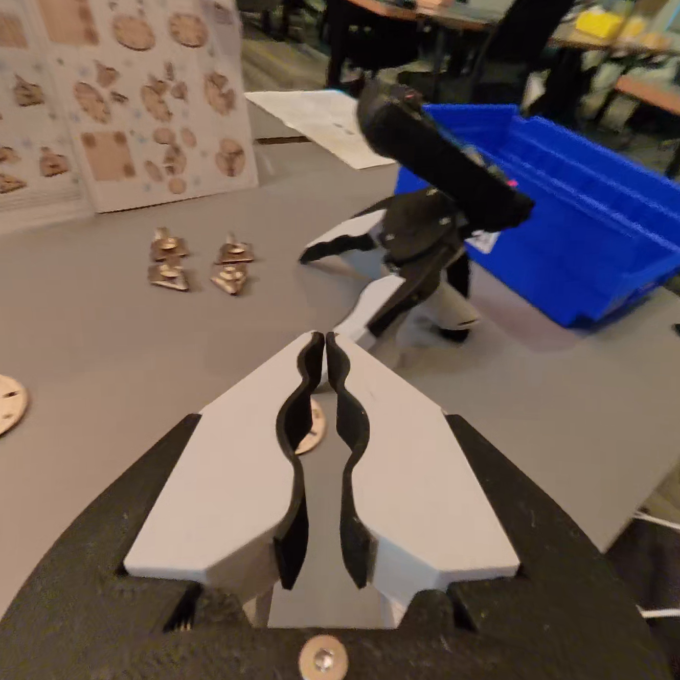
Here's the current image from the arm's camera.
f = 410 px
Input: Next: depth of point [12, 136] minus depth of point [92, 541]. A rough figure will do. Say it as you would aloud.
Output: Twenty-six centimetres.
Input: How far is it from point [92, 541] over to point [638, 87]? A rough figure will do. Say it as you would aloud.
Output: One hundred eighty-six centimetres.
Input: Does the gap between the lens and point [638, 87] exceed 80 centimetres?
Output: Yes.
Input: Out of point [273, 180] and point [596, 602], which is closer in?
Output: Point [596, 602].
